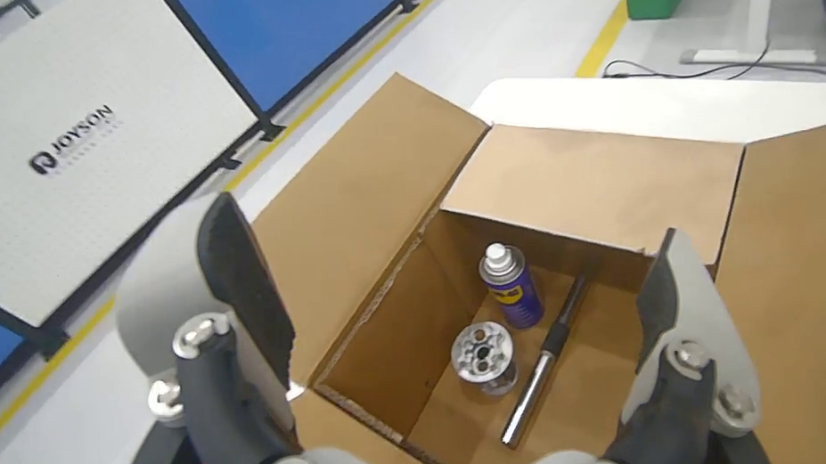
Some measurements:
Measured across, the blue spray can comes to 4 centimeters.
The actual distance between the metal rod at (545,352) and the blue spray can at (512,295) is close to 7 centimeters.
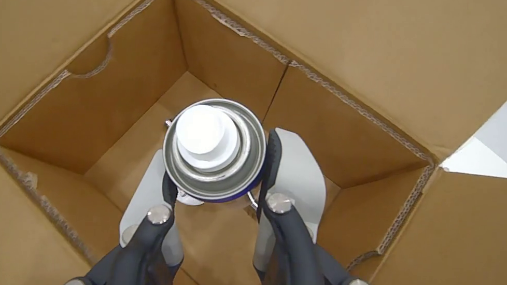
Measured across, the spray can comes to 4 centimeters.
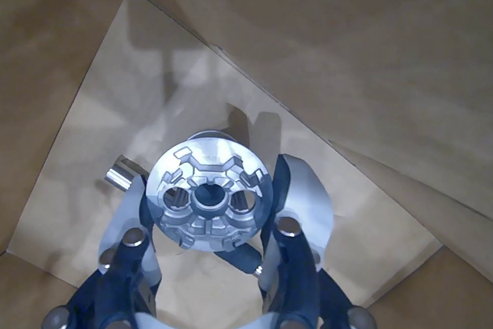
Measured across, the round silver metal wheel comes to 5 centimeters.
